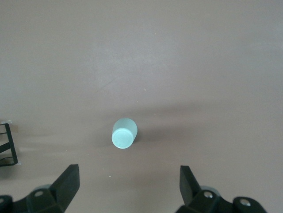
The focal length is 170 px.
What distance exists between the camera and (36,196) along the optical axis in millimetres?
102

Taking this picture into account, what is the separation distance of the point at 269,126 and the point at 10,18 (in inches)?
32.62

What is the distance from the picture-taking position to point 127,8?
1.564 ft

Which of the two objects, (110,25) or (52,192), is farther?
(110,25)

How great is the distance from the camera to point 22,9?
473 mm

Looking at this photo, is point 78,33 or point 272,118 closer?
point 78,33

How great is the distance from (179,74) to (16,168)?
0.59 meters

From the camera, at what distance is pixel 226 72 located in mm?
505

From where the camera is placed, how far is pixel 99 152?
21.08 inches

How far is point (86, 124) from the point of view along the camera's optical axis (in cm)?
52.2

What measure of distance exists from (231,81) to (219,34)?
143mm

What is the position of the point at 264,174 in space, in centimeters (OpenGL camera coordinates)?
(40.0, -22.0, -55.3)

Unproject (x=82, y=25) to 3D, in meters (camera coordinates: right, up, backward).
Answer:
(-0.170, 0.230, -0.482)

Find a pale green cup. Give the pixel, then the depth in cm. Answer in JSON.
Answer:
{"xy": [124, 133], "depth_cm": 43.7}

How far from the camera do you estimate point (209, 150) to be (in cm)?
53.9

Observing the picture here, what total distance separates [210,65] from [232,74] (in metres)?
0.07

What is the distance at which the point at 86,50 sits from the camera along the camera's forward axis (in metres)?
0.49
